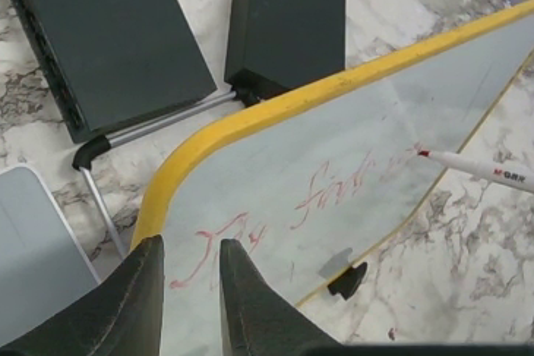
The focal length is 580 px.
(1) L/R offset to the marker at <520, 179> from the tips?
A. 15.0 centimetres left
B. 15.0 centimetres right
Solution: B
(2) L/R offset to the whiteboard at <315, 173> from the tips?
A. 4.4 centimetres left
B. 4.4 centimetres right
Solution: B
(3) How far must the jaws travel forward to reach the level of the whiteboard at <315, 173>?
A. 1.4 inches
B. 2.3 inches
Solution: B
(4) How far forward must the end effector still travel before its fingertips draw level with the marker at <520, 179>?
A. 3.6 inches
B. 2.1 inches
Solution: A
